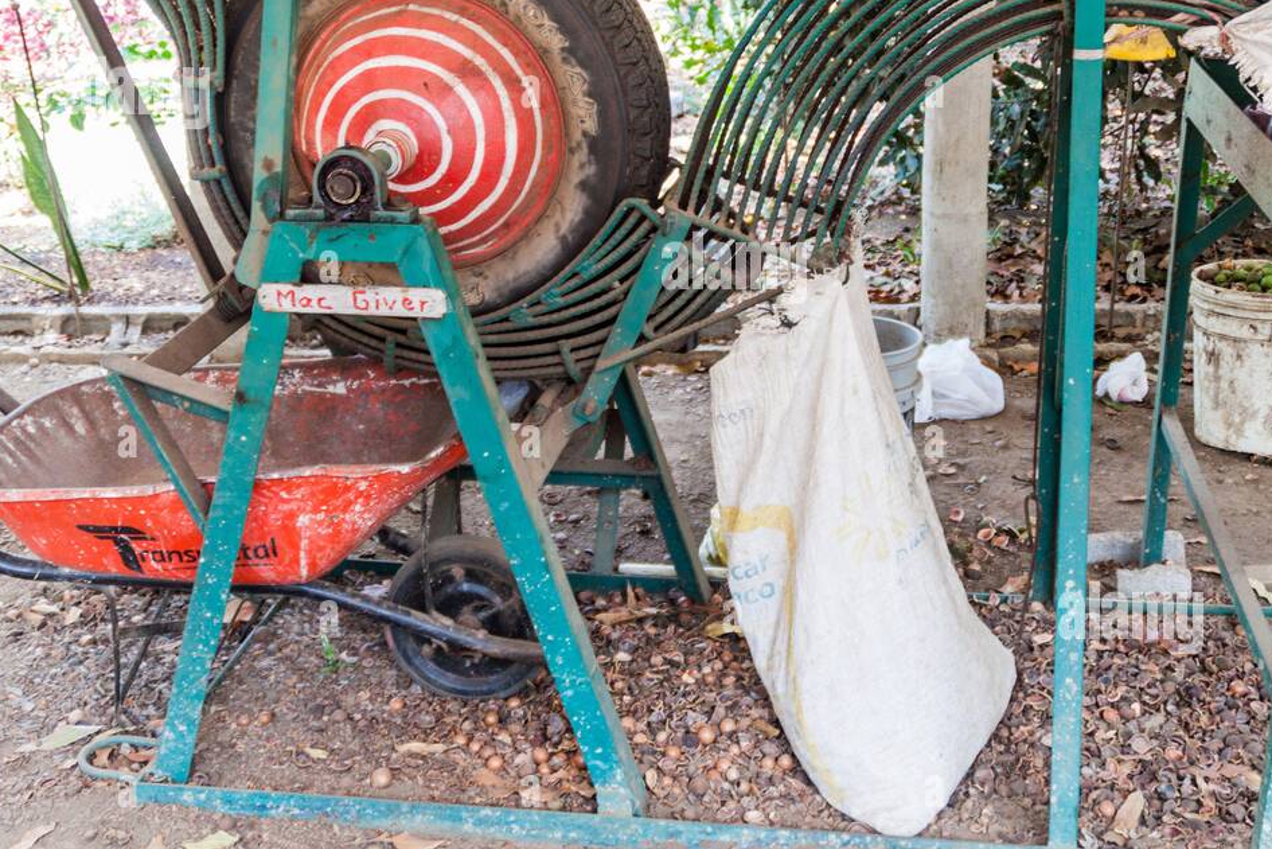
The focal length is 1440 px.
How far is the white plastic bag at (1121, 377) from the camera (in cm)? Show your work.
Edge pixels: (1095, 383), (1149, 383)
Real span ~ 19.4 cm
Span in the image = 1149 - 1095 = 54 px
Depth = focal length * real span / span in the image = 1440 * 19.4 / 54 = 517.3 cm
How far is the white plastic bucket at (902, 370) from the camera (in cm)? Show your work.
Edge pixels: (879, 314), (913, 424)
Real span ~ 34.6 cm
Span in the image = sqrt((913 - 879)**2 + (424 - 314)**2) = 115 px
Depth = focal length * real span / span in the image = 1440 * 34.6 / 115 = 433.3 cm
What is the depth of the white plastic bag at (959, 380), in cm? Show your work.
Edge pixels: (917, 393), (1005, 393)
Real span ~ 30.6 cm
Span in the image = 1005 - 917 = 88 px
Depth = focal length * real span / span in the image = 1440 * 30.6 / 88 = 500.7 cm
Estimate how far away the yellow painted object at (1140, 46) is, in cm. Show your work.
Edge pixels: (1103, 47), (1176, 49)
Real span ~ 23.6 cm
Span in the image = sqrt((1176 - 1103)**2 + (49 - 47)**2) = 73 px
Depth = focal length * real span / span in the image = 1440 * 23.6 / 73 = 465.5 cm
